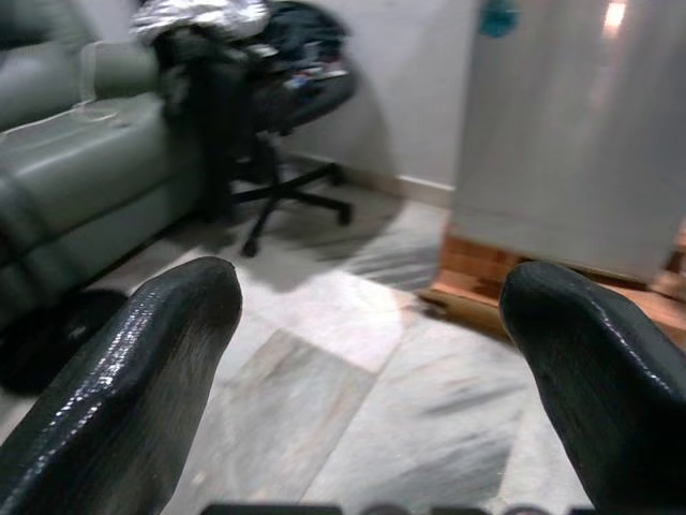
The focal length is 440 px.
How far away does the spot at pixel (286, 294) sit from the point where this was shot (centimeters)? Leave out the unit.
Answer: 122.3
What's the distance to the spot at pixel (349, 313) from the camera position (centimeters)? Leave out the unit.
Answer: 115.1
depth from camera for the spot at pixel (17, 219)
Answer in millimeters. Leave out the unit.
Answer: 1009
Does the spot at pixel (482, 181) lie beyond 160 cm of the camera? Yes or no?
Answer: no
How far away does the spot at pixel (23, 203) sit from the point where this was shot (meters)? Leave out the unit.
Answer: 1.009
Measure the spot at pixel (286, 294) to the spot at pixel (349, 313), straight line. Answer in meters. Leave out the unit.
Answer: 0.195
